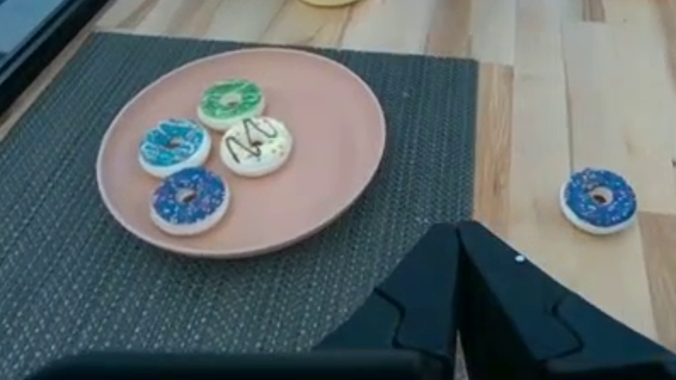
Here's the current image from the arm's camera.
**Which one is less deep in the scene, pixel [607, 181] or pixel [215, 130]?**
Pixel [607, 181].

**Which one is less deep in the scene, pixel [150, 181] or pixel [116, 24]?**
Pixel [150, 181].

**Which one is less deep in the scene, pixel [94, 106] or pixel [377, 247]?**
Pixel [377, 247].

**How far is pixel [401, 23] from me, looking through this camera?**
51.6 centimeters.

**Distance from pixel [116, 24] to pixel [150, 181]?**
22.5 centimeters.

